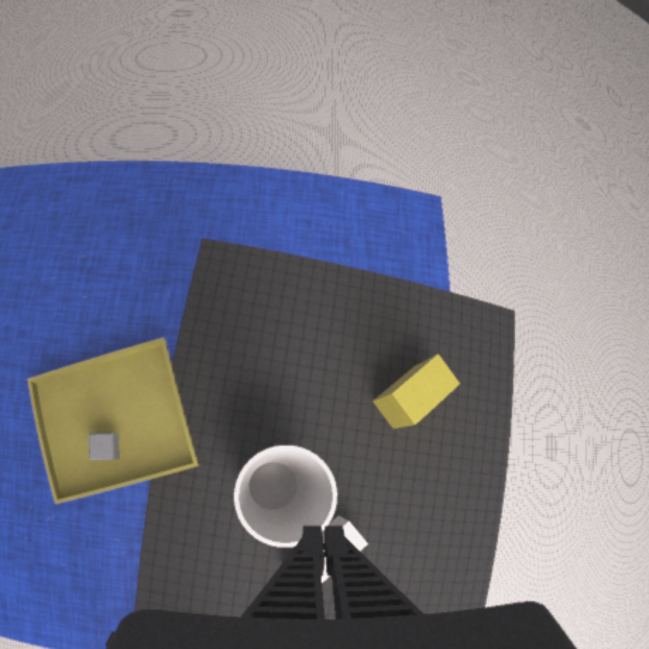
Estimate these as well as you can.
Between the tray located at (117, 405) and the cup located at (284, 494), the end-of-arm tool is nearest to the cup.
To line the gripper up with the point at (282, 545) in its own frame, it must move 0.08 m down.
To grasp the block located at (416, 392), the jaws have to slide right.
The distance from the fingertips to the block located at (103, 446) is 0.27 m.
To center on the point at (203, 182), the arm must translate left.
